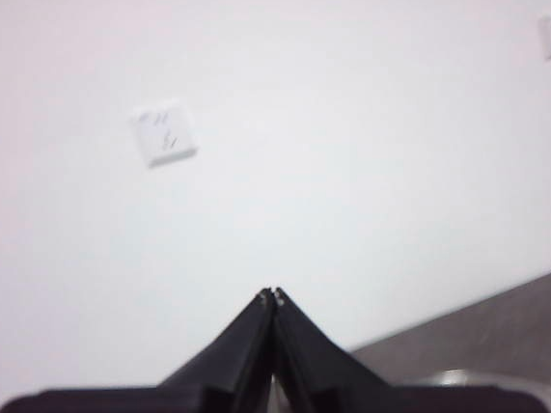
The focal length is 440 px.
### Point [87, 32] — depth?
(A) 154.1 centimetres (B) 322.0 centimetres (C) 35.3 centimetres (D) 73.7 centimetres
D

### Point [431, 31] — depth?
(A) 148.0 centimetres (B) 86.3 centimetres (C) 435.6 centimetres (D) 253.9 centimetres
B

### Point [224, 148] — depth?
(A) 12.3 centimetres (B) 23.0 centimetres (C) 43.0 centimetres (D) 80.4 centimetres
D

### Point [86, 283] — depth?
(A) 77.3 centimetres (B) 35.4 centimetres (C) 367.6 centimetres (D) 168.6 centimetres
A

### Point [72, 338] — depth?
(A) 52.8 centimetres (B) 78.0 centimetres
B

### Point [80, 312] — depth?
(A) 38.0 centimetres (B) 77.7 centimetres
B

